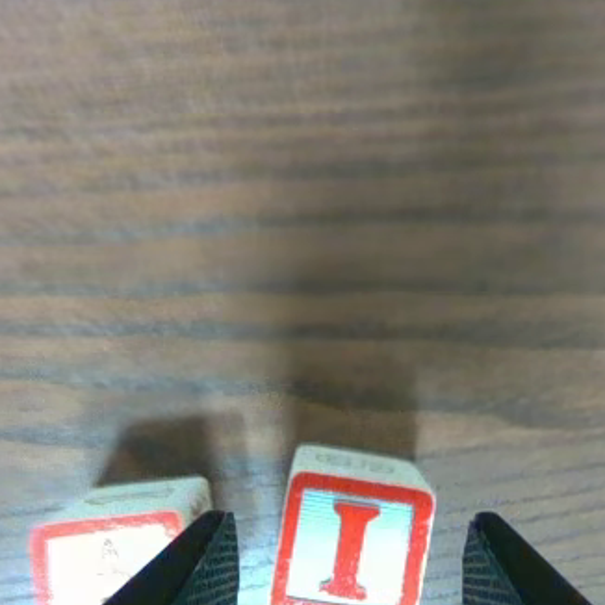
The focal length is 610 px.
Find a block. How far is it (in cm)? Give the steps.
Position in the image: (360, 502)
Edge pixels: (283, 527), (427, 550)
Size in the image = sqrt((427 - 283)^2 + (550 - 527)^2) = 146 px
Actual size ≈ 2.9 cm
Distance from the camera = focal length * actual size / size in the image = 610 * 2.9 / 146 = 12.1 cm
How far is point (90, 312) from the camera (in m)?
0.15
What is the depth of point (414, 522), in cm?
12.1
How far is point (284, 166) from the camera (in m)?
0.15
